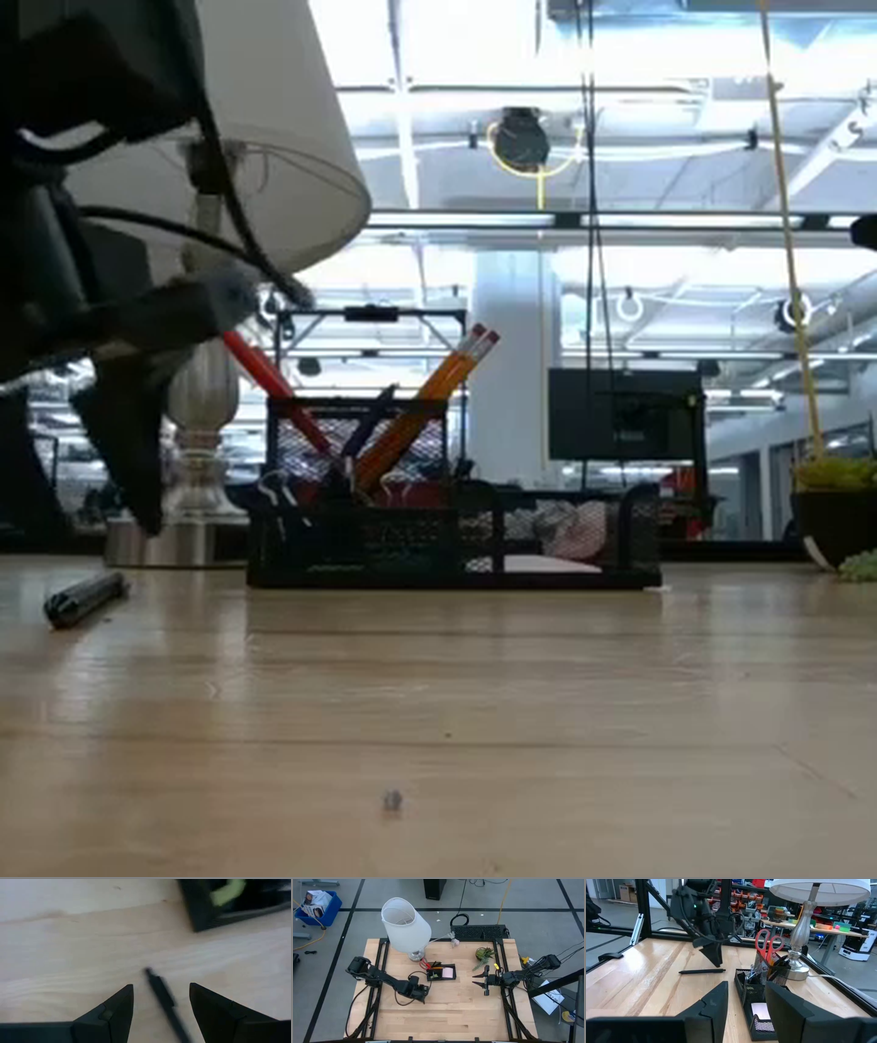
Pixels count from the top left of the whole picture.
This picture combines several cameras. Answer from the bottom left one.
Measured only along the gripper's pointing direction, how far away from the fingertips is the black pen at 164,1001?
0.01 m

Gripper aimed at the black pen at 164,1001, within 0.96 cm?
No

